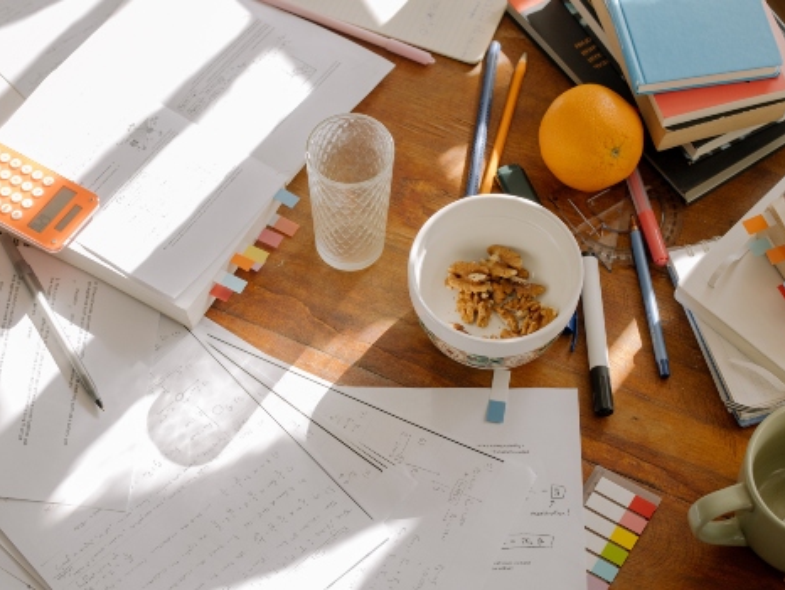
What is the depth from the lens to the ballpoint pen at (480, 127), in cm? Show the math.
Edges: (493, 41), (472, 196)
True size parallel to the image plane ~ 16.0 cm
Size in pixels = sqrt((493 - 472)**2 + (196 - 41)**2) = 156 px
Focal length ~ 1070 px
Distance = focal length * true size / size in pixels = 1070 * 16.0 / 156 = 109.7 cm
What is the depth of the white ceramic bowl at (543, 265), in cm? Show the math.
Edges: (406, 278), (584, 278)
True size parallel to the image plane ~ 16.0 cm
Size in pixels = 584 - 406 = 178 px
Distance = focal length * true size / size in pixels = 1070 * 16.0 / 178 = 96.2 cm
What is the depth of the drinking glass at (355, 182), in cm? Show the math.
Edges: (354, 112), (345, 272)
True size parallel to the image plane ~ 15.1 cm
Size in pixels = sqrt((354 - 345)**2 + (272 - 112)**2) = 160 px
Distance = focal length * true size / size in pixels = 1070 * 15.1 / 160 = 101.0 cm
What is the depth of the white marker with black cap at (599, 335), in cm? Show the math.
Edges: (585, 254), (604, 417)
True size parallel to the image plane ~ 14.8 cm
Size in pixels = sqrt((604 - 585)**2 + (417 - 254)**2) = 164 px
Distance = focal length * true size / size in pixels = 1070 * 14.8 / 164 = 96.6 cm
